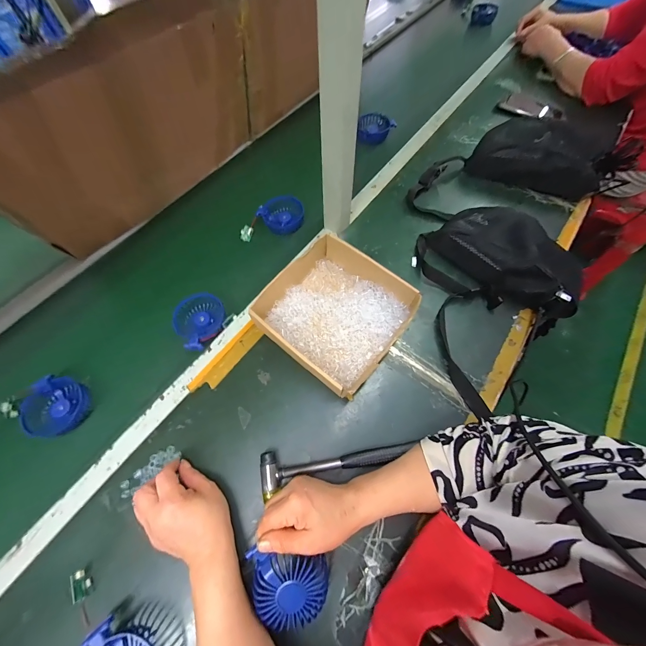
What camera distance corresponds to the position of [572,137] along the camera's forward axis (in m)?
0.552

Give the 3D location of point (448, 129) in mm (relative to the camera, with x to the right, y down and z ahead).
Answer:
(318, -491, 697)

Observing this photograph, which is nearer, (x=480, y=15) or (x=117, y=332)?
(x=117, y=332)

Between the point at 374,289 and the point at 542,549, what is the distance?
1.215ft

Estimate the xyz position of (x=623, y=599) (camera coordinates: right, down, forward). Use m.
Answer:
(0.177, 0.163, 0.162)

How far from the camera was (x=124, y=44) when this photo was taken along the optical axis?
0.377m

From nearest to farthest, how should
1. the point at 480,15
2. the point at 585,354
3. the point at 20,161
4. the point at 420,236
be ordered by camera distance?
the point at 20,161
the point at 420,236
the point at 480,15
the point at 585,354

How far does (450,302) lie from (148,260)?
697 millimetres

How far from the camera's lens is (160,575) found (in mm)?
351

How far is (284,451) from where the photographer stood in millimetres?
411

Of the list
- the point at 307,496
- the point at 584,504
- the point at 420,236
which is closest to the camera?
the point at 584,504

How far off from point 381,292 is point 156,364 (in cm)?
59.6

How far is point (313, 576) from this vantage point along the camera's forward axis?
317mm

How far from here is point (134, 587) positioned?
34.0 cm

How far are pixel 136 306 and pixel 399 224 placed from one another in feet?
2.141

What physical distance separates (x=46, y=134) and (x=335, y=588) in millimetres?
722

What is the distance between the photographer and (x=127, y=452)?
0.416 m

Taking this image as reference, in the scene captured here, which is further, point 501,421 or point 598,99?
point 598,99

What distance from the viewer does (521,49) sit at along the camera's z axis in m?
0.779

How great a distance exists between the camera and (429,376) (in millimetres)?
454

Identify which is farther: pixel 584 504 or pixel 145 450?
pixel 145 450

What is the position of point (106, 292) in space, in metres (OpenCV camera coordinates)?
(-0.502, -0.070, 0.638)

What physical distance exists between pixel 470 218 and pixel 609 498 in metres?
0.454
